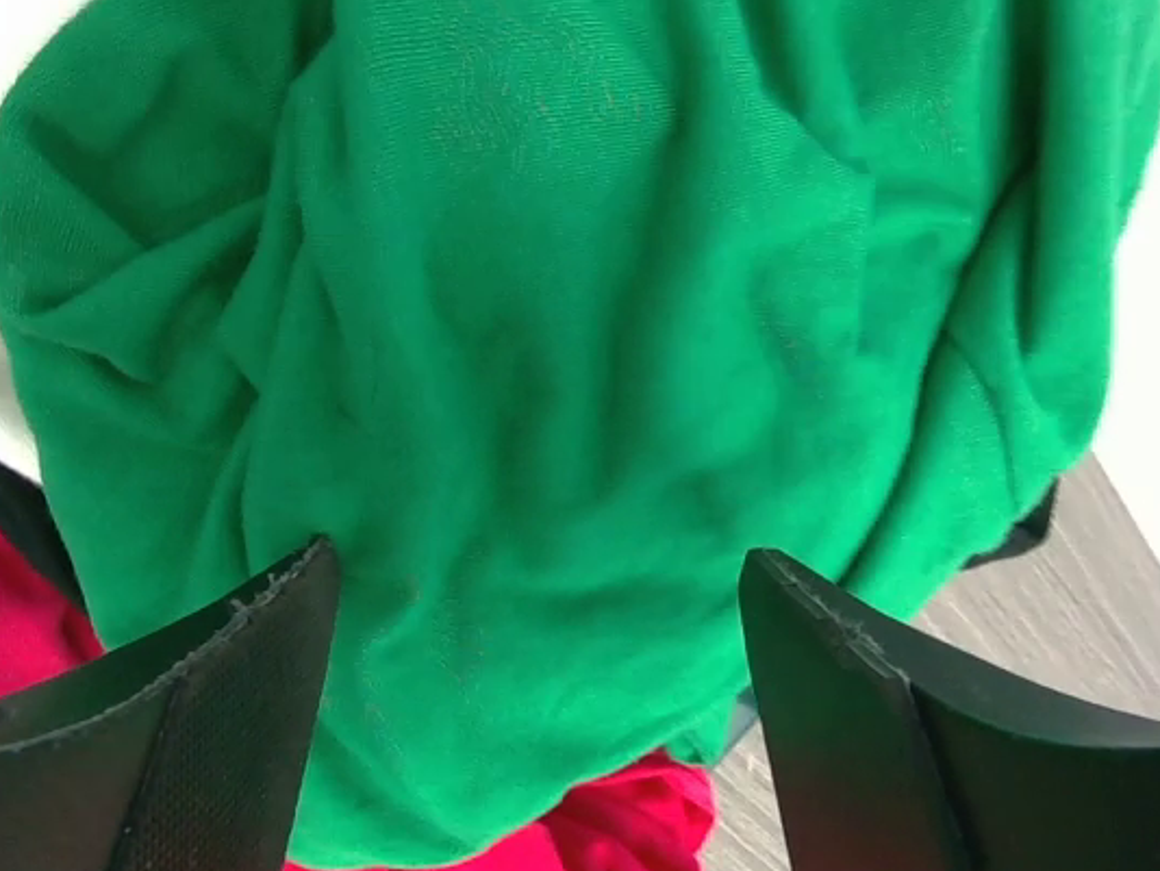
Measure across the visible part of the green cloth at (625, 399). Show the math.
Physical span ≈ 19.7 cm
Endpoints: (22, 399), (1102, 399)
Span in pixels = 1102 - 22 = 1080 px
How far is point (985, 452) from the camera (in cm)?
17.1
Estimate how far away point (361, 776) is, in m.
0.17
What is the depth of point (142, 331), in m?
0.13
